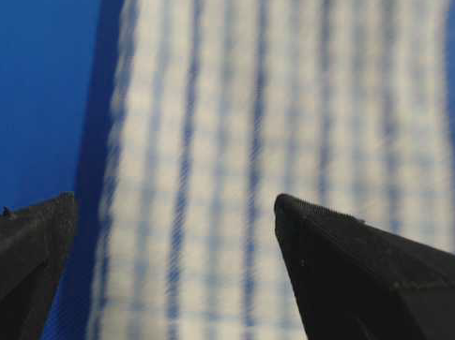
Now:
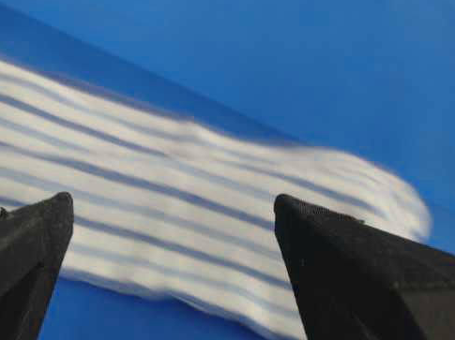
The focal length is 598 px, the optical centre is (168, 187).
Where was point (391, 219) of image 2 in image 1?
out of view
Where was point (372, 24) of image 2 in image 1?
out of view
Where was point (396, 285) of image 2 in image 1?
on the gripper
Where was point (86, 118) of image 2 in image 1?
out of view
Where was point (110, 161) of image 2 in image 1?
out of view
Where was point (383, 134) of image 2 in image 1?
out of view
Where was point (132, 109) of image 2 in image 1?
out of view
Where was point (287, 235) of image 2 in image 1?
on the gripper
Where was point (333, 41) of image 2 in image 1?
out of view
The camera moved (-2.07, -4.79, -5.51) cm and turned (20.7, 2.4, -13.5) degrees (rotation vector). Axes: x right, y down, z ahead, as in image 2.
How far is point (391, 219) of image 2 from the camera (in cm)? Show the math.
In image 1: out of view, so can't triangulate
Depth by eye ~ 34.8 cm
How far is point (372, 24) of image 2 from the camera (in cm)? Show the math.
In image 1: out of view, so can't triangulate
Depth by eye ~ 43.2 cm
